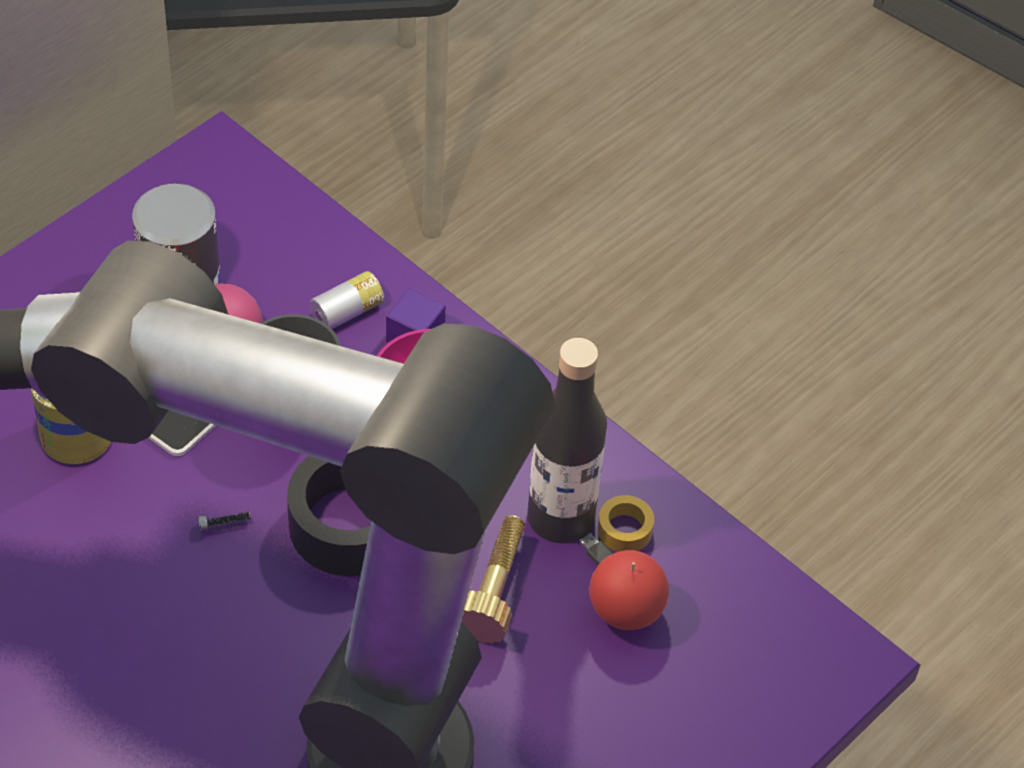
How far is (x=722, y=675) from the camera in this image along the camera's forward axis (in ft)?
6.633

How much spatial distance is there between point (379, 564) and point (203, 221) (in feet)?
1.941

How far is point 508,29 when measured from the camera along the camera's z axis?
11.971 ft

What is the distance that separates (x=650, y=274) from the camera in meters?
3.364

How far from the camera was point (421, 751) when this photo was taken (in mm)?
1815

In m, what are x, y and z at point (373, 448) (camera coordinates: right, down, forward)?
(-0.088, 0.041, 1.519)

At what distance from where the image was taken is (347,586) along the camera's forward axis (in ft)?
6.754

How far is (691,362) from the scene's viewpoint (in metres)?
3.271

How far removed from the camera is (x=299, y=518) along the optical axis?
2.041m

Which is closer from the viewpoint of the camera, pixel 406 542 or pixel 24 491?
pixel 406 542

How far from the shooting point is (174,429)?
2.141 m

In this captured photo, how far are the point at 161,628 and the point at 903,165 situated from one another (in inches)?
70.94

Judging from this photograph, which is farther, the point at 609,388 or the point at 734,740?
the point at 609,388

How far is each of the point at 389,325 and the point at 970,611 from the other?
1.146 meters

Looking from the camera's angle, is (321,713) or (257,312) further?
(257,312)

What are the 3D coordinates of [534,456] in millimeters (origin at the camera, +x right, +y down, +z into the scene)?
(19, 61, 2030)

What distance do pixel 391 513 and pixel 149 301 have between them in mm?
293

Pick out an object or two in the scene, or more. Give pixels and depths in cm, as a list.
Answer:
- battery [347,300]: 221.2 cm
- plug [595,548]: 208.5 cm
